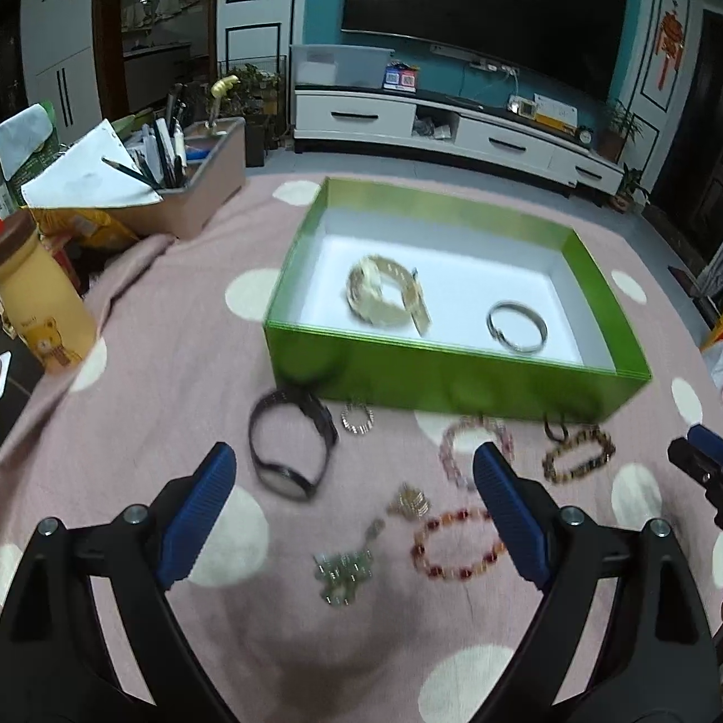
To reach the pink spotted cloth at x=101, y=462, the green box at x=469, y=249 would have to move horizontally in the image, toward the left.
To get to the spot where the beige watch at x=367, y=300 is, the black watch at x=305, y=488 should go, by the camera's axes, 3.7 cm right, 11.5 cm up and 8.9 cm forward.
versus the black watch at x=305, y=488, the green box at x=469, y=249 in camera depth: farther
Along the camera's depth axis, the green box at x=469, y=249 relative to the pink spotted cloth at x=101, y=462 is farther.
Vertical direction of the pink spotted cloth at x=101, y=462 from the beige watch at x=367, y=300 in the frame: down
